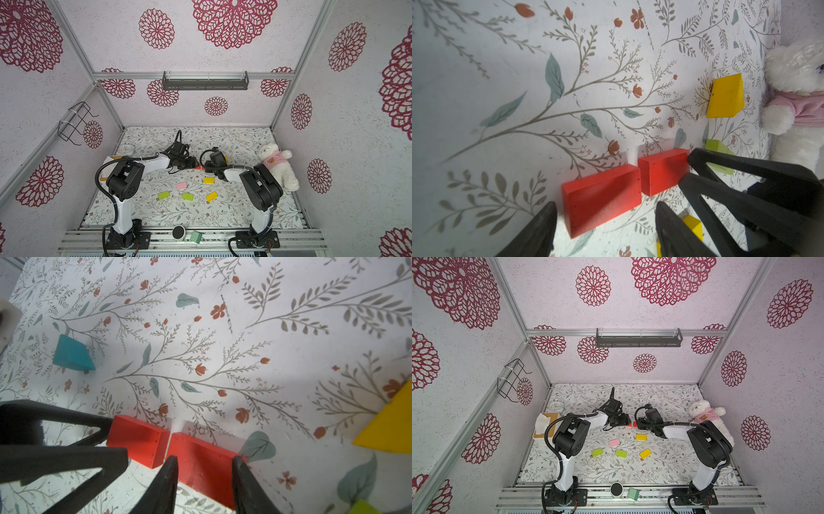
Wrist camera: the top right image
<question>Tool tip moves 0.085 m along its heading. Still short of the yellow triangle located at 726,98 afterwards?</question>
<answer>yes</answer>
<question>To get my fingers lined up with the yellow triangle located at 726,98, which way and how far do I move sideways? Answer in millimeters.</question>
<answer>right 145 mm</answer>
